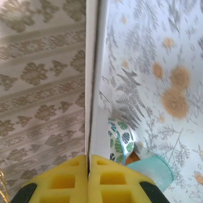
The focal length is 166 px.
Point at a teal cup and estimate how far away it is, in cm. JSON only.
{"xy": [152, 167], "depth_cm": 28.3}
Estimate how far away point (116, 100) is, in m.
0.409
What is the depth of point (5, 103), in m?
0.444
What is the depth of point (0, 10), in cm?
32.5
